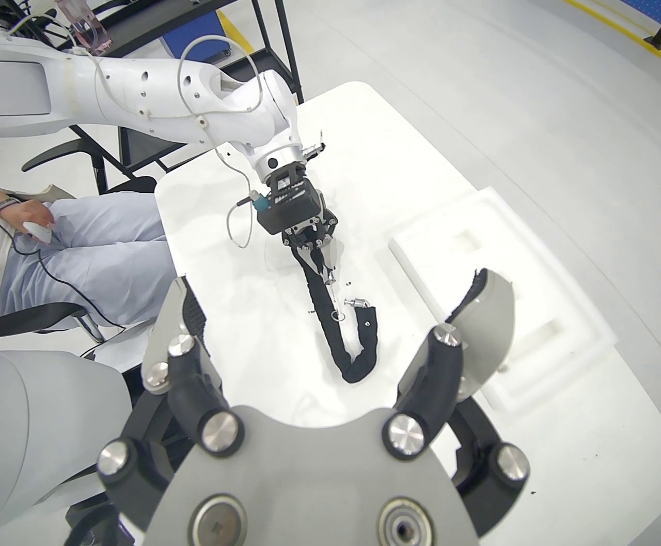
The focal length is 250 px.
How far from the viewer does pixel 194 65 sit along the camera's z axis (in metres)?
0.292

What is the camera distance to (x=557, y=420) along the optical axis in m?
0.324

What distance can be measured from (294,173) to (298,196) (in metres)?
0.078

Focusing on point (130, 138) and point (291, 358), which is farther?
point (130, 138)

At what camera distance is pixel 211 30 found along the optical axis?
5.371ft

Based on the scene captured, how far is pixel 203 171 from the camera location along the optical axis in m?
0.583

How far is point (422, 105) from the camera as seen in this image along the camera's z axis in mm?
1362

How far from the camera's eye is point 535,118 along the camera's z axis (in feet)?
4.003

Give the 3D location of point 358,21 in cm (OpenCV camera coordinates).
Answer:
(30.0, -184.6, 176.3)

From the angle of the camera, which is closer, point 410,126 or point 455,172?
point 455,172

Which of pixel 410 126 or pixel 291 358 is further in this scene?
pixel 410 126

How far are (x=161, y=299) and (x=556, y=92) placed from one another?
219.6 centimetres

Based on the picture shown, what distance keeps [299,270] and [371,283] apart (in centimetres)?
13.6

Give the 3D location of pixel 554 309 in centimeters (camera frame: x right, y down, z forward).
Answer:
(36.0, 7.2, 34.8)

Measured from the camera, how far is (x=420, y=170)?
20.12 inches

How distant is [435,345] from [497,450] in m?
0.033

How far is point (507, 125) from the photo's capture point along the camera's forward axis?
48.35 inches

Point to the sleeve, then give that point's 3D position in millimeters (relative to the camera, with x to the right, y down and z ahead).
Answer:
[356, 357], at (57, 150, 386)
